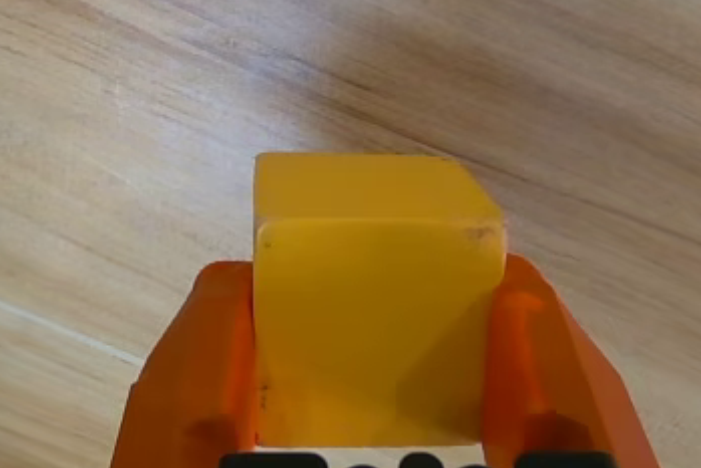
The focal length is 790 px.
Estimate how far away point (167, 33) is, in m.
0.202
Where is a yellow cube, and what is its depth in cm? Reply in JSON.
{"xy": [378, 246], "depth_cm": 12.2}
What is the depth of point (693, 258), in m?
0.215
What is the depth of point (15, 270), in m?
0.231
